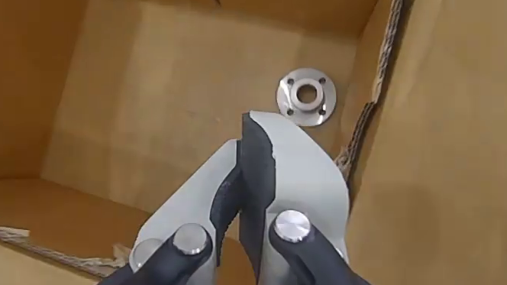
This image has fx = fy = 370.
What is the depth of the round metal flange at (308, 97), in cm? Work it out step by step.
Actual size ≈ 5.7 cm
Edges: (276, 97), (336, 97)
Size in pixels = 336 − 276 = 60 px
Depth = focal length × actual size / size in pixels = 370 × 5.7 / 60 = 35.1 cm
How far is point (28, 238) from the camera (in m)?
0.231
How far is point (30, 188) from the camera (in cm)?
33.9
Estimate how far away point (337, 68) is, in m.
0.350
